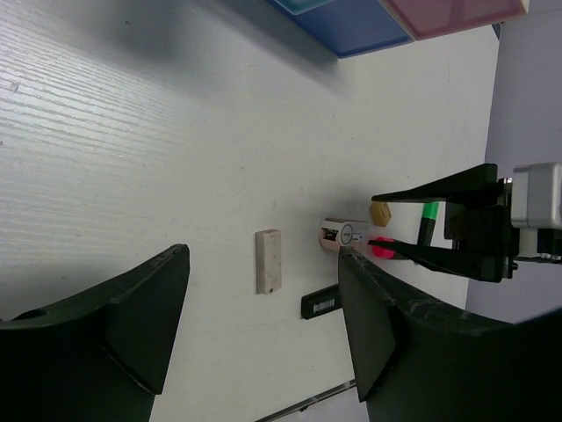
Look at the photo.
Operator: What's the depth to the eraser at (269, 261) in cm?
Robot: about 29.5 cm
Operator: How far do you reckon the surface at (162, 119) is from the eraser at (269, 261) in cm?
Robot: about 14.2 cm
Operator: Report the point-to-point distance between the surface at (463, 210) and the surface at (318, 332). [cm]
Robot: about 19.3 cm
